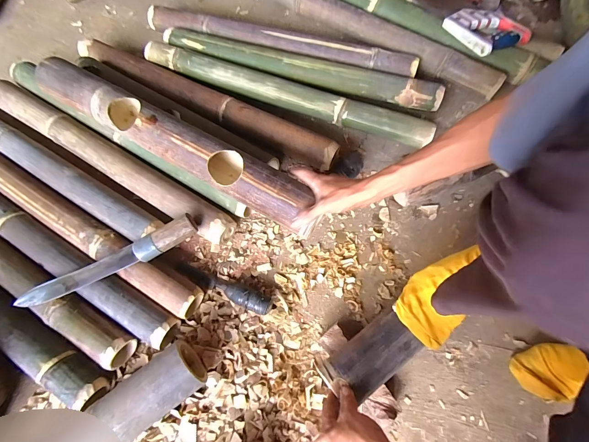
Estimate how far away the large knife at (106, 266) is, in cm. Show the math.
Opposite edges: (18, 307), (194, 222)
True size parallel to the image plane ≈ 33.4 cm
Apparent size = sqrt((194 - 18)^2 + (307 - 222)^2) = 195 px
Focal length ≈ 300 px
Distance from the camera = focal length * true size / apparent size = 300 * 33.4 / 195 = 51.4 cm
